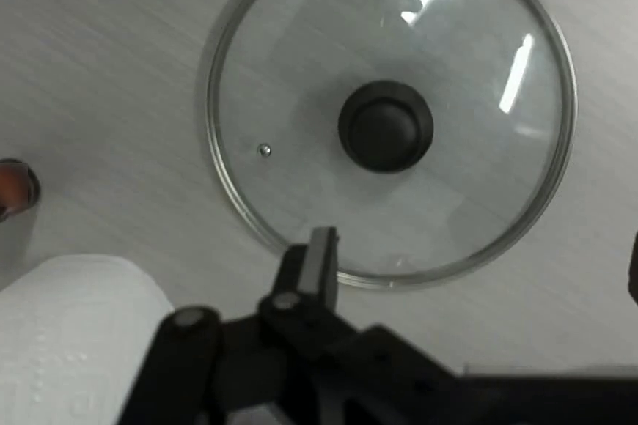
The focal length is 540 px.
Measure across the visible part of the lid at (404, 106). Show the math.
Real span: about 25.1 cm
Opposite edges: (208, 106), (575, 106)
Span in pixels = 575 - 208 = 367 px
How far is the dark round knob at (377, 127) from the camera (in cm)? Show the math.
Real span: about 5.9 cm
Opposite edges: (339, 127), (433, 127)
Span in pixels = 433 - 339 = 94 px
Depth = focal length * real span / span in pixels = 540 * 5.9 / 94 = 33.9 cm
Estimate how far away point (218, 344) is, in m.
0.102
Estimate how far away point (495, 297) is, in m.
0.410
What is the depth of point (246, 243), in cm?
41.0
